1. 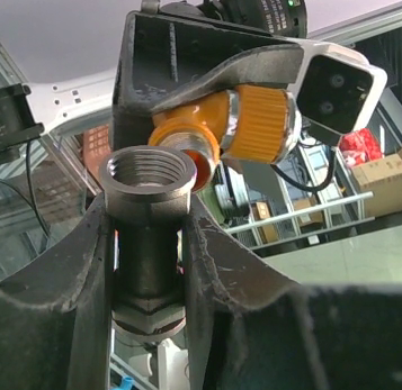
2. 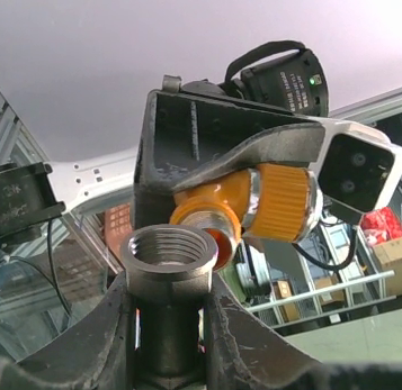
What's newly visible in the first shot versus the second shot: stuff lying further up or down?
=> Down.
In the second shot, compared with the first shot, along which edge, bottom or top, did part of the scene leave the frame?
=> Bottom.
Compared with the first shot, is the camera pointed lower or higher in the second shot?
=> Higher.
